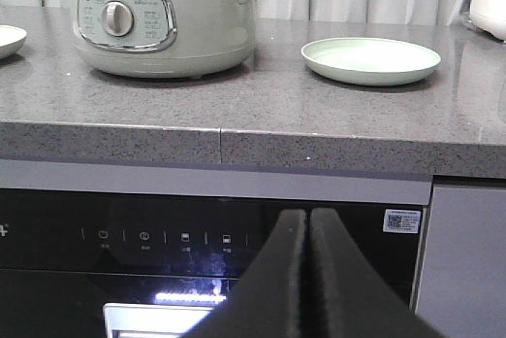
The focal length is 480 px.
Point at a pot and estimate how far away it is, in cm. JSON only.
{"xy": [141, 23], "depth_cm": 56.2}
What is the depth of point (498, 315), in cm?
58.4
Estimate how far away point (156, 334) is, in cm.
62.1
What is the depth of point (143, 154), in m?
0.505
